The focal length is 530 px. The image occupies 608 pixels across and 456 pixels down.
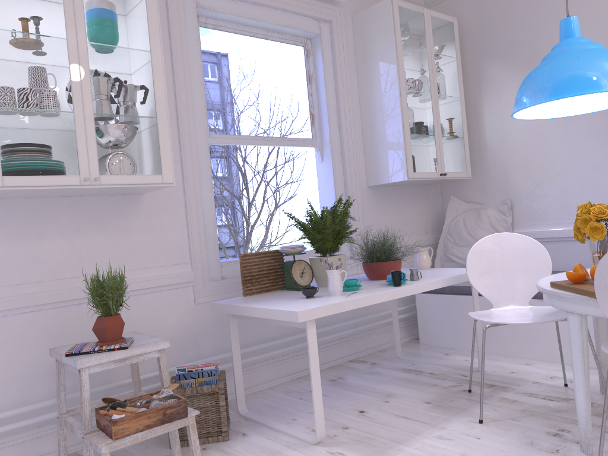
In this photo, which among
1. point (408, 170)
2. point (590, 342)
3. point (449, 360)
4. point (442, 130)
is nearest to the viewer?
point (590, 342)

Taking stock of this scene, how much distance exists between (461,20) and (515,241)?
93.6 inches

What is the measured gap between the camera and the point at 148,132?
2.51 m

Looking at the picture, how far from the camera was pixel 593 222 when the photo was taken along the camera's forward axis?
213 cm

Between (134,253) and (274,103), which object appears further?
(274,103)

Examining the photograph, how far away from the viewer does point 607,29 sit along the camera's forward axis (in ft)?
11.7

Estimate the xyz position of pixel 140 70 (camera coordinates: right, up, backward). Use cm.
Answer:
(-78, 75, -250)

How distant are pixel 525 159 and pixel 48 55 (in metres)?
3.33

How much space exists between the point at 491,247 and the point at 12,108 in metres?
2.39

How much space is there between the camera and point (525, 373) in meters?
3.08

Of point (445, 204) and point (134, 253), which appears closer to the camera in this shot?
point (134, 253)

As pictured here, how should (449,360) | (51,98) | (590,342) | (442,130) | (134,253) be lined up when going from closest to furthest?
(51,98) → (590,342) → (134,253) → (449,360) → (442,130)

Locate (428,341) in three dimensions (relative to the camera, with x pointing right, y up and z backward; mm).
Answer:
(936, -851, -3963)

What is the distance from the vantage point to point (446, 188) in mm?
4615

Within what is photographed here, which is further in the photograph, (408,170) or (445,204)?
(445,204)

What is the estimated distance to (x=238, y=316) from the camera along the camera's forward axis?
2.79 m

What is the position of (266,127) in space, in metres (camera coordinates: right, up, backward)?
(-0.26, 0.69, -3.64)

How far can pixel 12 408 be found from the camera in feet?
7.97

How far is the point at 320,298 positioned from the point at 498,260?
102 cm

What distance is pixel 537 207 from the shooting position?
4.01 metres

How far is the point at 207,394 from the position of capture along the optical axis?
8.16 feet

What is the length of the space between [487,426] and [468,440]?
0.60 feet

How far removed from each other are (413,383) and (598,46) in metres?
1.98
